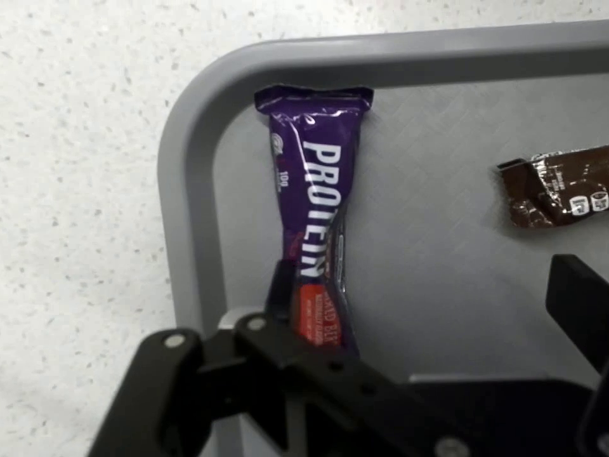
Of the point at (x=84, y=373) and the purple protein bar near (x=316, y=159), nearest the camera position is the purple protein bar near (x=316, y=159).
